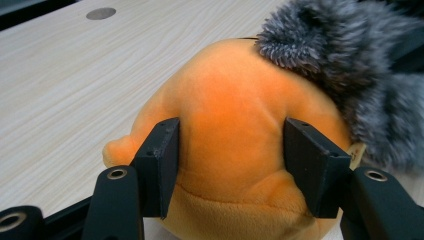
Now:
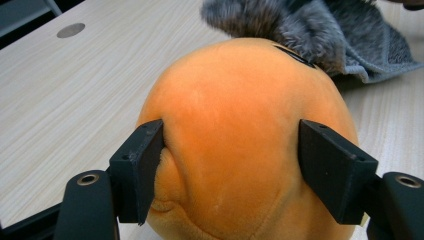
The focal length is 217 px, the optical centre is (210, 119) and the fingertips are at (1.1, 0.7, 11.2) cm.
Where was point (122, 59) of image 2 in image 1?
[153, 50]
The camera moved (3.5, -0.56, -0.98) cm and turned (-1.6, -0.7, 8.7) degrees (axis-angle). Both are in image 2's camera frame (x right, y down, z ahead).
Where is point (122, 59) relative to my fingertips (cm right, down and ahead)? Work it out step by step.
Same point in image 1: (153, 50)
Lens distortion: small
With the camera's turn undone = (153, 50) rotated by (1.6, 0.7, -8.7) degrees = (145, 53)
Disparity in x = 145 - 122 = 23 px
Pixels from centre = 145 - 210 = -65 px
Depth = (focal length × move right - pixels from centre × move ahead) / disparity = (217 × 3.5 - (-65) × (-0.98)) / 23 = (759.5 - 63.7) / 23 = 695.8 / 23 = 30.3 cm
Right of the camera ≈ -12.4 cm
Down from the camera ≈ -8.5 cm
From the fingertips = (right, down, depth) - fingertips = (-12.4, -8.5, 30.3) - (1.1, 0.7, 11.2) = (-13.5, -9.2, 19.1) cm
Would closing now pinch that exact spot? no
